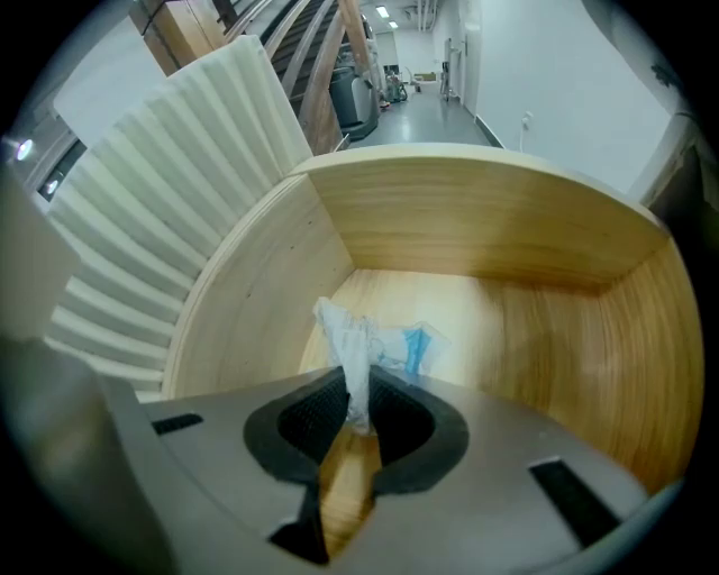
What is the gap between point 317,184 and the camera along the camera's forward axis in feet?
0.28

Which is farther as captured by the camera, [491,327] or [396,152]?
[491,327]

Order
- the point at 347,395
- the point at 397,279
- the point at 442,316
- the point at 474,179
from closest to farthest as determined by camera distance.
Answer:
the point at 474,179
the point at 347,395
the point at 442,316
the point at 397,279

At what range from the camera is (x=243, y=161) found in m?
0.06

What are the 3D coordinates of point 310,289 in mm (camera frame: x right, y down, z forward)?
(-39, 3, 130)

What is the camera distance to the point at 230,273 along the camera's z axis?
72 mm

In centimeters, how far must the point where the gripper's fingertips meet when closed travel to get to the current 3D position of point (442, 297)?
8.8

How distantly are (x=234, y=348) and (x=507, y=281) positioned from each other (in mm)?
205

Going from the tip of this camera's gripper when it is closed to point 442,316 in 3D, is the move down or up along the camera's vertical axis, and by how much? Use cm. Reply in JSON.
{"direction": "up", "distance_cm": 2.9}

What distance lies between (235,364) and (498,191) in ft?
0.56

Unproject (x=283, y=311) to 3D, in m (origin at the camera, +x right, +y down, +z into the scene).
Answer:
(-0.053, 0.018, 0.113)

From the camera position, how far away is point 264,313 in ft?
0.32

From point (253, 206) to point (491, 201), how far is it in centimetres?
12.4

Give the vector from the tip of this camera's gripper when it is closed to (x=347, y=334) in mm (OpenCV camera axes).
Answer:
(-1, -22, 0)

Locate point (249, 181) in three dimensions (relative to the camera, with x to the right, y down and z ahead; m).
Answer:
(-0.056, -0.053, 0.070)

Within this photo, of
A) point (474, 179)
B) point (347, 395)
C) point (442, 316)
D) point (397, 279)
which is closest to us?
point (474, 179)

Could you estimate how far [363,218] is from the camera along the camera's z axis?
0.10 m

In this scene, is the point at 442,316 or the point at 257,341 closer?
the point at 257,341

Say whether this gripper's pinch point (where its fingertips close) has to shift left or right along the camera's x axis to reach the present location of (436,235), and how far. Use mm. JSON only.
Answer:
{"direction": "right", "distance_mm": 56}

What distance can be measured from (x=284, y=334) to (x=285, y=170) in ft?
0.36

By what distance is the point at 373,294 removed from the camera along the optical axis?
0.15 meters

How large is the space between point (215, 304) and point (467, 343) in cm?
15.9

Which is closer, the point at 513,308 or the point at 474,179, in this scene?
the point at 474,179

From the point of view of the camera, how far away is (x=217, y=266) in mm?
66

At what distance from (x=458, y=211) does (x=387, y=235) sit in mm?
48

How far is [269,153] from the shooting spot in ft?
0.23

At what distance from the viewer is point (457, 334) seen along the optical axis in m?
0.11
